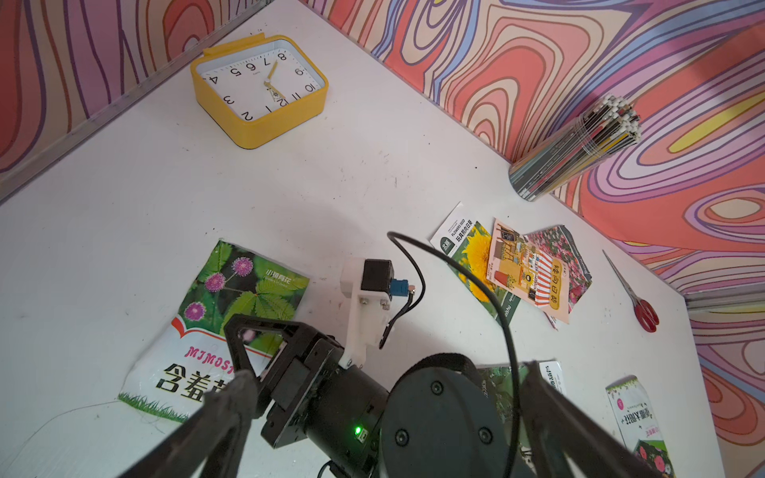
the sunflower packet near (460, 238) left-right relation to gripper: Right.
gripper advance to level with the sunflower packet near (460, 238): 0.322 metres.
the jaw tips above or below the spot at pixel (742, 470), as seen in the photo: Above.
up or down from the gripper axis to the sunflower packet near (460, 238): Down.
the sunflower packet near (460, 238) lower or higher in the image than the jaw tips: Higher.
